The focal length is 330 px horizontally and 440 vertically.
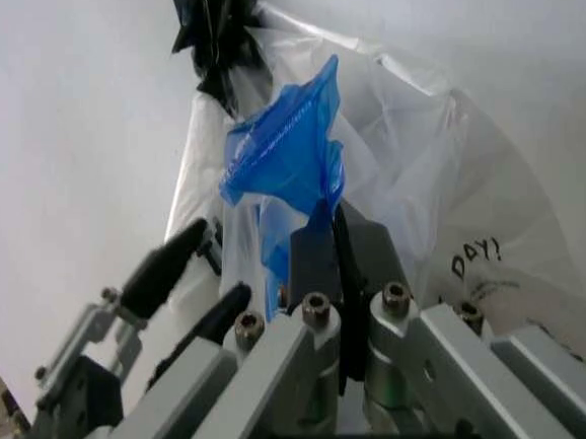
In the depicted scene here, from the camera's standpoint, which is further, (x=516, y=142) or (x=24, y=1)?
(x=24, y=1)

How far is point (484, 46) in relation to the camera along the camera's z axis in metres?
0.262

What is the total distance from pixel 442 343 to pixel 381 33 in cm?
26.2

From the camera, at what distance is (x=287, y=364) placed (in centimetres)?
7.0

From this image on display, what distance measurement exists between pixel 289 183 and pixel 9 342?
805mm

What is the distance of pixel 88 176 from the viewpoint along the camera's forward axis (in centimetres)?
45.7

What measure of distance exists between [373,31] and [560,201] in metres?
0.191

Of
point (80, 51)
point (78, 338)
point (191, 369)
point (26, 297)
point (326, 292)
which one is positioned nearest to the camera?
point (191, 369)

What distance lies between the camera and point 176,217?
0.337m

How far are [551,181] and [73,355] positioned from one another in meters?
0.361

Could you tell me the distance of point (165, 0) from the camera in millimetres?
347

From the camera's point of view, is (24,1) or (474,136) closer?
(474,136)

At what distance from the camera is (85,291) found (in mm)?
529

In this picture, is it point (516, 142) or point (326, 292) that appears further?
point (516, 142)

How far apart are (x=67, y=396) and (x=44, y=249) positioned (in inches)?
18.19

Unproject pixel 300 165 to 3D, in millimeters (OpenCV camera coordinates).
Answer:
(3, -15, 121)

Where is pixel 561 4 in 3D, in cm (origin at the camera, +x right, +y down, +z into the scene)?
(20.0, -12.0, 23.9)

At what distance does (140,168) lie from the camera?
0.420m

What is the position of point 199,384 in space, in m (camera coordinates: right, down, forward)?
(-0.020, 0.026, 0.070)

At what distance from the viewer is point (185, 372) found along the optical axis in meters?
0.072

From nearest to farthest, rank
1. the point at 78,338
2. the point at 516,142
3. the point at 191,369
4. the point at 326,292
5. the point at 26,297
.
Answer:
the point at 191,369 < the point at 326,292 < the point at 78,338 < the point at 516,142 < the point at 26,297

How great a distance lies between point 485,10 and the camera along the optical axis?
256mm

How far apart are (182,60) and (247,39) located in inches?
4.01
